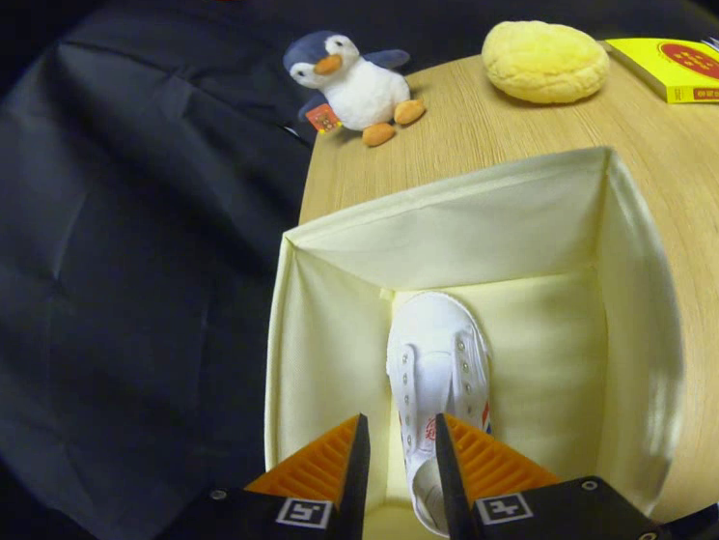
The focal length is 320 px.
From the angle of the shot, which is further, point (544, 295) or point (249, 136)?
point (249, 136)

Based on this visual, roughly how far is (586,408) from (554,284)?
0.364ft

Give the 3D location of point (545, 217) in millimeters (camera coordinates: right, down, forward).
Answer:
(98, -34, 147)

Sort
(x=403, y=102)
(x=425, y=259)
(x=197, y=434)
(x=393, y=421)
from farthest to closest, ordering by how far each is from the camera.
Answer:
(x=197, y=434)
(x=403, y=102)
(x=393, y=421)
(x=425, y=259)

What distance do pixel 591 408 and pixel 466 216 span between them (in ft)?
0.589

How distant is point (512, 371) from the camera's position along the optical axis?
0.205 m

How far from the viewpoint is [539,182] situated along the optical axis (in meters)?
0.124

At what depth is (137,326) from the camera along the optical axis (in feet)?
1.640

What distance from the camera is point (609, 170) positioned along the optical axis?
104mm

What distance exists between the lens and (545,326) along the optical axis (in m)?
0.201

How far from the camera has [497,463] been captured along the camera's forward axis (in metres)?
0.082

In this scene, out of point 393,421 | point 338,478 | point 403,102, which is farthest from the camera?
point 403,102

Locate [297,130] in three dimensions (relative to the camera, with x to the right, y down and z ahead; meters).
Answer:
(-0.169, -0.416, 0.745)

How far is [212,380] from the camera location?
0.599m

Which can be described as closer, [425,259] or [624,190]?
[624,190]

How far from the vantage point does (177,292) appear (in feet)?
1.944

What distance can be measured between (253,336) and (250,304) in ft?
0.292

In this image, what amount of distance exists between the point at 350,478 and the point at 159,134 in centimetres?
80.3

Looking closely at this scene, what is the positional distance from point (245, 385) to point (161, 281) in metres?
0.326

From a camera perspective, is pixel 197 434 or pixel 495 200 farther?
pixel 197 434

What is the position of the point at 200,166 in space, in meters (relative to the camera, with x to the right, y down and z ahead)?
(-0.387, -0.287, 0.658)

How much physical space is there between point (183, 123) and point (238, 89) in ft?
0.517

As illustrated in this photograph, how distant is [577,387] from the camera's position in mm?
172
